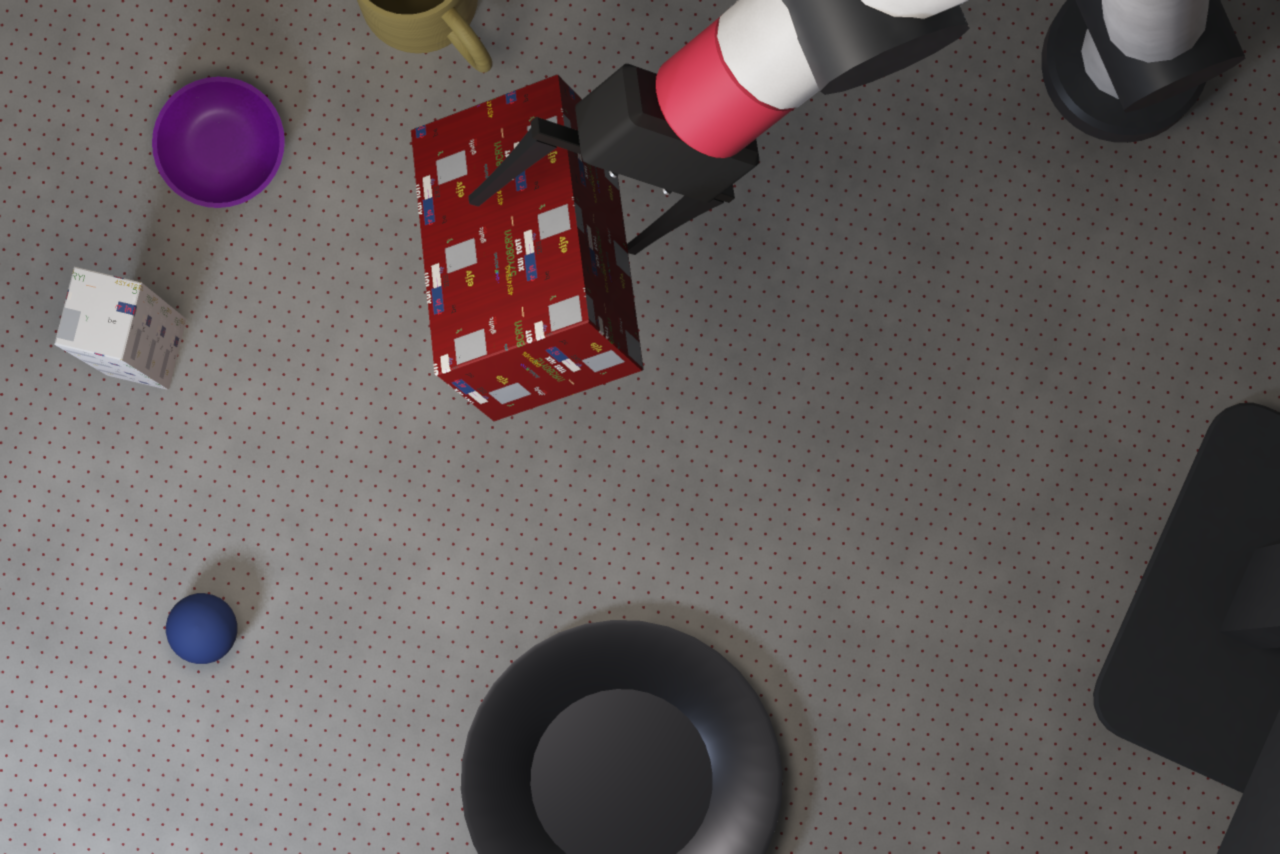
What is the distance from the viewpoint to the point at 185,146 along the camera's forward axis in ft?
6.51

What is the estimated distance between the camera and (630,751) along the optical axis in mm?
1957

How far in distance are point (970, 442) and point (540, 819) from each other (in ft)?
1.14

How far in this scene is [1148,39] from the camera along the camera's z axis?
1.73 meters

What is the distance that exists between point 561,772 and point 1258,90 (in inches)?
23.53

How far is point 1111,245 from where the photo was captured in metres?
1.99

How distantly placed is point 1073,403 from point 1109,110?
0.18 metres

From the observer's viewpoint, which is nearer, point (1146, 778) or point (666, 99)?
point (666, 99)

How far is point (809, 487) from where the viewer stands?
6.475ft

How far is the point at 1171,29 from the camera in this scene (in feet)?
5.57

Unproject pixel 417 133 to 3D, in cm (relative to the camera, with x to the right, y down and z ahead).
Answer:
(-11.8, -15.5, 171.1)

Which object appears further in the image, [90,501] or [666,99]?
[90,501]

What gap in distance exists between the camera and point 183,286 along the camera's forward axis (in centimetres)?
198.3

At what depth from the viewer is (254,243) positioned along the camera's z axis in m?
1.99

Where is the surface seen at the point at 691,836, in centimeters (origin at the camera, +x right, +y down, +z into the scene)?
(3.1, 24.7, 195.3)

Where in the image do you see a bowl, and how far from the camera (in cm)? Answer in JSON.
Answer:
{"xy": [218, 142], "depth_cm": 198.6}

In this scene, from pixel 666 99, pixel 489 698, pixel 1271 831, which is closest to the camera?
pixel 666 99

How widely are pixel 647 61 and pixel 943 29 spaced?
0.53 m
